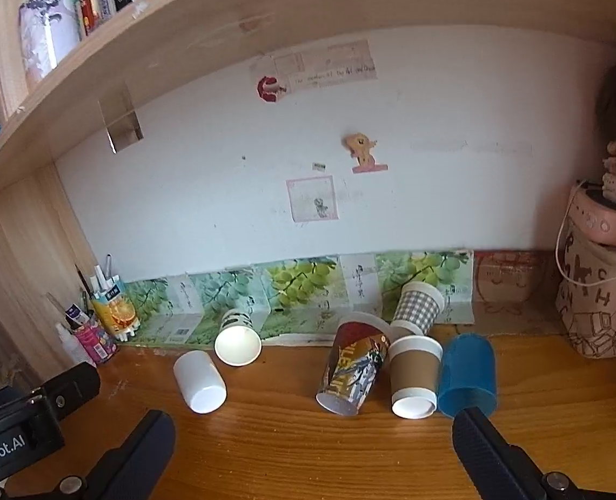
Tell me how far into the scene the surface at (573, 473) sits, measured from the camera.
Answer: 8.3 inches
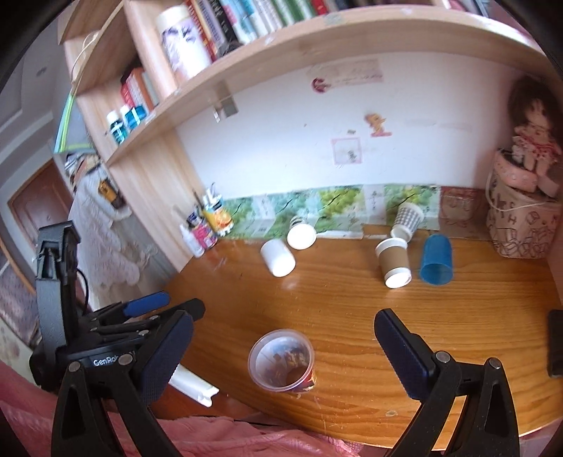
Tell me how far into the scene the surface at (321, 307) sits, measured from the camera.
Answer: 16.9 inches
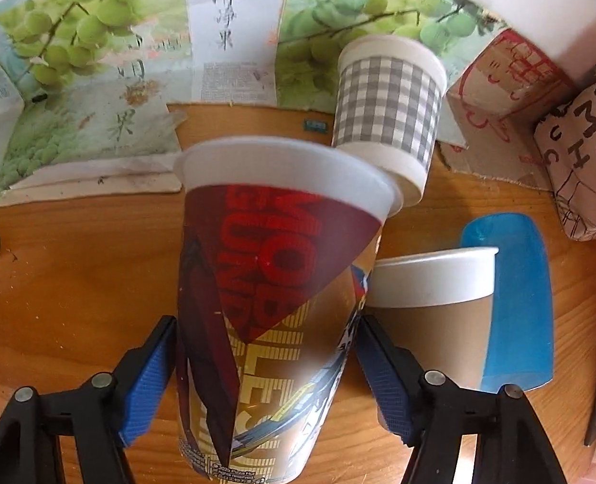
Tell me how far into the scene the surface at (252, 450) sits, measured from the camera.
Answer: 3.0 inches
